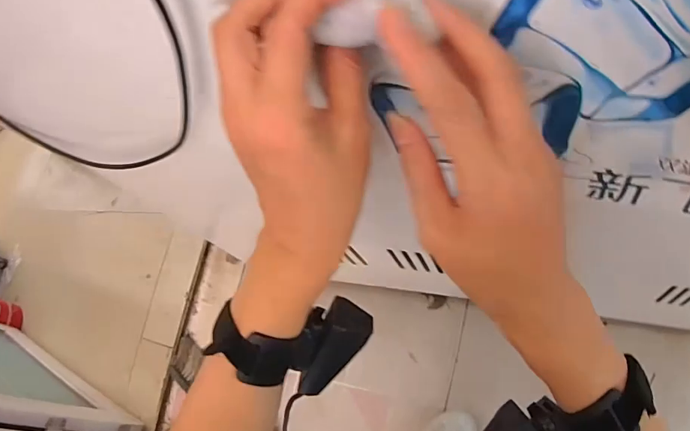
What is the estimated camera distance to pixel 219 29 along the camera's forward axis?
19.0 centimetres

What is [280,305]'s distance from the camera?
0.831 feet

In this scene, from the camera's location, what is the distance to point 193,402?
278mm

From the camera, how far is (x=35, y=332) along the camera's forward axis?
49.13 inches

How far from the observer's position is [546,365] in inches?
8.41

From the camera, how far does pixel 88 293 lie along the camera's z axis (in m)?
1.207

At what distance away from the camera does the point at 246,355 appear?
25.5cm

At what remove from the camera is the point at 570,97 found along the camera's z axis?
0.831 ft
